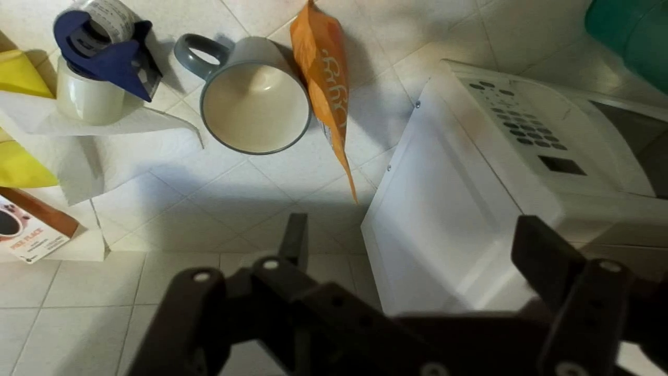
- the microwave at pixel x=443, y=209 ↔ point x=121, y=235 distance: 0.461m.
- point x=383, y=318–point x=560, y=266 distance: 0.075m.
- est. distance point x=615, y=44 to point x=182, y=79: 0.465m.
